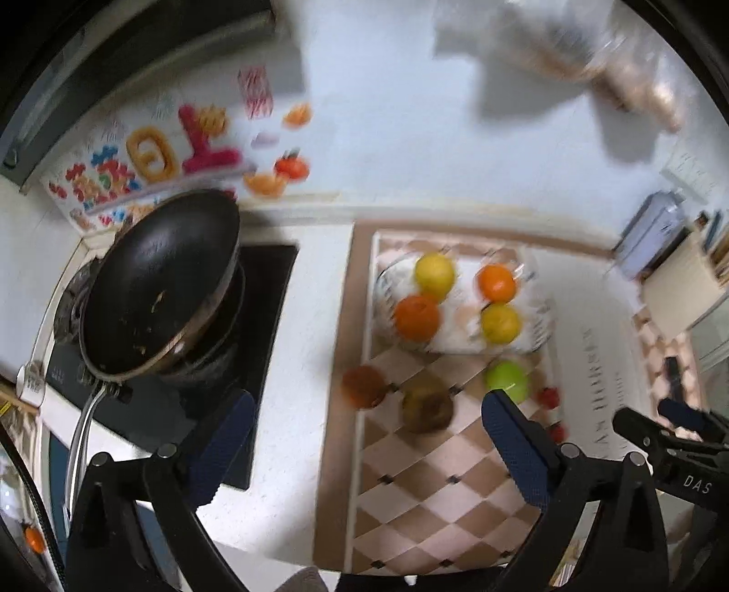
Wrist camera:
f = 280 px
Say the depth of the spot at pixel (320, 421). Use a full sentence.
Measured from the camera, the spot at pixel (320, 421) is 13.1 in away.
How far into the scene is the spot at pixel (201, 119), counting from the camera? Use a full sentence.
The camera is separated from the spot at pixel (201, 119) by 12.3 in.
Would you say the spot at pixel (561, 248) or the spot at pixel (258, 93) is farther from the camera? Use a full sentence.
Of the spot at pixel (561, 248) and the spot at pixel (258, 93), the more remote from the camera is the spot at pixel (561, 248).
Which has more distance from the camera: the spot at pixel (278, 124) or the spot at pixel (243, 226)? Use a full sentence.
Measured from the camera, the farther of the spot at pixel (243, 226) and the spot at pixel (278, 124) is the spot at pixel (243, 226).
